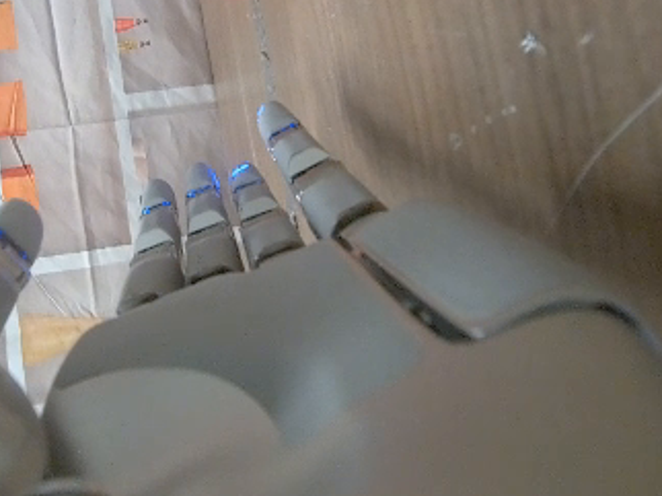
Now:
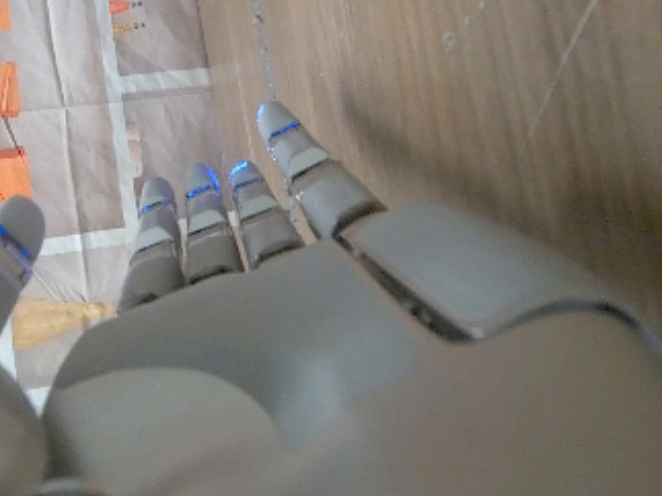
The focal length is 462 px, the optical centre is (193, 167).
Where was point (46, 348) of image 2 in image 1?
[55, 362]
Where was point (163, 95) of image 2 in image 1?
[169, 112]
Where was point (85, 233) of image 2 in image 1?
[92, 250]
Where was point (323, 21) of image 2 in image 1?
[331, 80]
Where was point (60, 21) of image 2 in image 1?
[66, 39]
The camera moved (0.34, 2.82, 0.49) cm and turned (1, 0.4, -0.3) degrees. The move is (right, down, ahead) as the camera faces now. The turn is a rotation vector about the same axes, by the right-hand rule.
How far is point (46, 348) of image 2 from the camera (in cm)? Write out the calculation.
Same point in image 1: (55, 362)
Lens distortion: small, but non-square pixels can throw off triangulation
Estimated depth ≈ 52.6 cm
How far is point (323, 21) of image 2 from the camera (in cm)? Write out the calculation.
Same point in image 1: (331, 80)
Lens distortion: small, but non-square pixels can throw off triangulation
Estimated depth ≈ 21.2 cm
